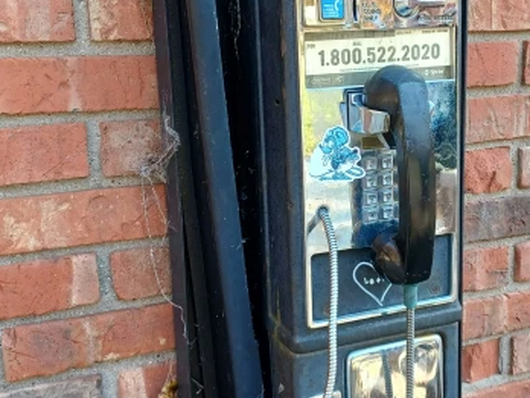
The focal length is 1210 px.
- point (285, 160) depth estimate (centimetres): 113.3
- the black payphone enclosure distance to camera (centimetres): 115.3
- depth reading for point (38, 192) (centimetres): 120.4
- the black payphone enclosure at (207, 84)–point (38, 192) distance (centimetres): 20.9
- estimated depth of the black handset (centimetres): 112.6
